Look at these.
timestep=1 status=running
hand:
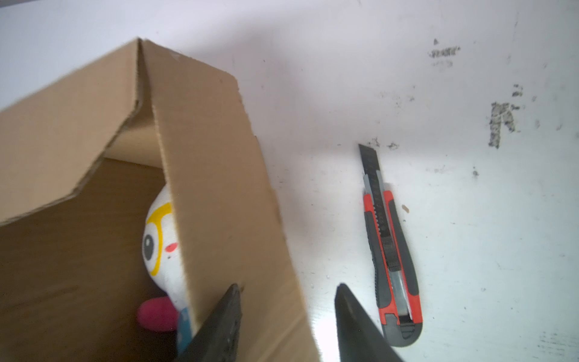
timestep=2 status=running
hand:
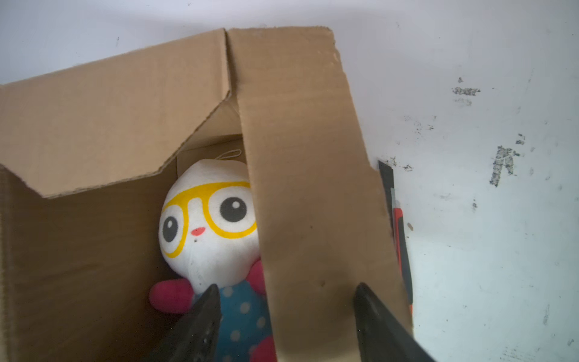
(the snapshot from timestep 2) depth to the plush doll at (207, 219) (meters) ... 0.162
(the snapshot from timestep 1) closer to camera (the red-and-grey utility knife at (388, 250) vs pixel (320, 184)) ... red-and-grey utility knife at (388, 250)
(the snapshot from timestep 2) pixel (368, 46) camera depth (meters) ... 0.263
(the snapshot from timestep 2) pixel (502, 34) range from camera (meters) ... 0.250
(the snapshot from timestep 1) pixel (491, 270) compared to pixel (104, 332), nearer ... pixel (104, 332)
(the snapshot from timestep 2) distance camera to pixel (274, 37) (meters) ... 0.107
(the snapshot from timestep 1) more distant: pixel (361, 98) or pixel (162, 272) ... pixel (361, 98)
